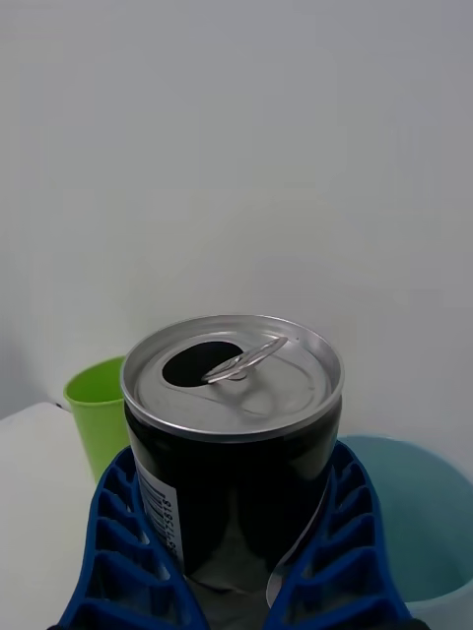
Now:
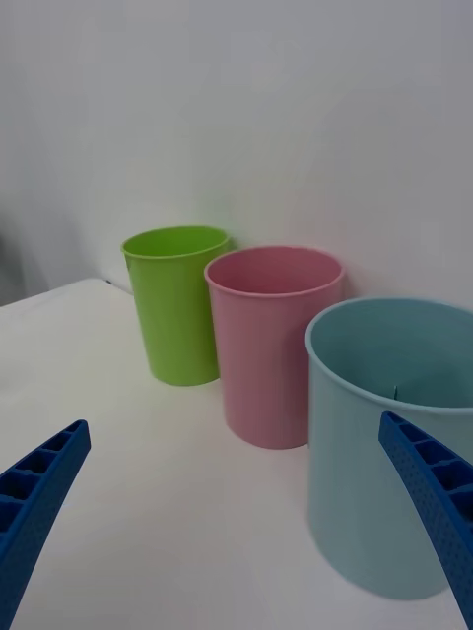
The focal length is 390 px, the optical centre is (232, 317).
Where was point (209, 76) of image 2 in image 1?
[148, 219]
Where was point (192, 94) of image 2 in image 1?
[134, 234]
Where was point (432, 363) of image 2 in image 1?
[401, 496]
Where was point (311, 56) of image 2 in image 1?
[240, 206]
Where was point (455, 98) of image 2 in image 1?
[373, 245]
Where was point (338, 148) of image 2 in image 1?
[277, 283]
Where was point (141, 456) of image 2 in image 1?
out of view
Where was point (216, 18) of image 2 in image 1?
[150, 173]
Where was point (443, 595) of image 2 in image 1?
out of view
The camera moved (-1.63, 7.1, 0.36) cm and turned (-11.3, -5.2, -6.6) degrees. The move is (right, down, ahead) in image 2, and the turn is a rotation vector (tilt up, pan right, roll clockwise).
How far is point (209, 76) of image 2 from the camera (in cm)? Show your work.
Same point in image 1: (148, 219)
Lens distortion: too large to triangulate
Depth by eye ~ 52.5 cm
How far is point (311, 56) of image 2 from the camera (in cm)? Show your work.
Same point in image 1: (240, 206)
Lens distortion: too large to triangulate
Depth by eye ~ 41.5 cm
